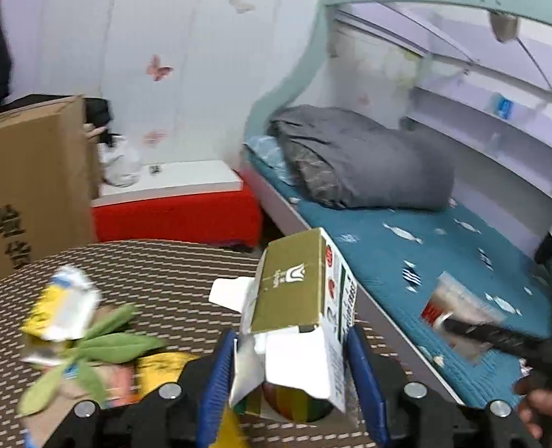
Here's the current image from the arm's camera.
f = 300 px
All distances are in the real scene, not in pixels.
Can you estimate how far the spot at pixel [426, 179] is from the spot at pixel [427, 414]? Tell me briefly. About 1.42 meters.
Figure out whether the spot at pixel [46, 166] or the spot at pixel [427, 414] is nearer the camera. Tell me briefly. The spot at pixel [427, 414], by the look of it.
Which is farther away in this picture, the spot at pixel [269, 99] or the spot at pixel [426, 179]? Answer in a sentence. That's the spot at pixel [269, 99].
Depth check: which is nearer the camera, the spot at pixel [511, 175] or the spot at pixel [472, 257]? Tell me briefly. The spot at pixel [472, 257].
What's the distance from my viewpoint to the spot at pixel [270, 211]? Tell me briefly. Looks like 1.37 meters.
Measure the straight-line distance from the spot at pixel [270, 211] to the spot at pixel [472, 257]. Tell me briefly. Straight line: 0.94 meters.
